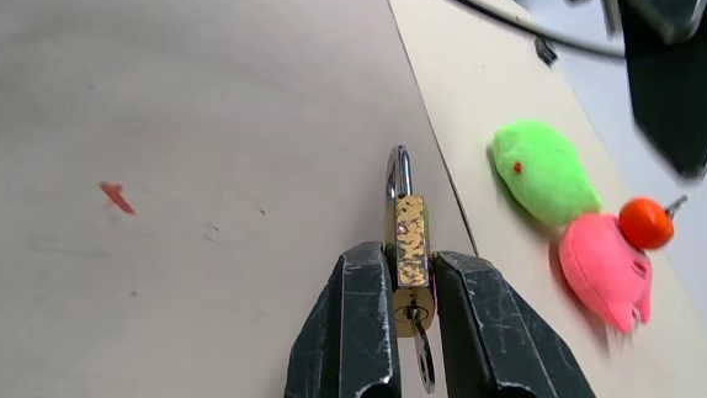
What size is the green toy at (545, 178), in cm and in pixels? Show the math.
Actual size ≈ 9.5 cm
Endpoints: (517, 120), (567, 223)
Size in the image = sqrt((567 - 517)^2 + (223 - 120)^2) = 114 px
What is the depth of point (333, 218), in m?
0.242
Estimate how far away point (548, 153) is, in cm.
37.4
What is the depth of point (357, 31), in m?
0.365
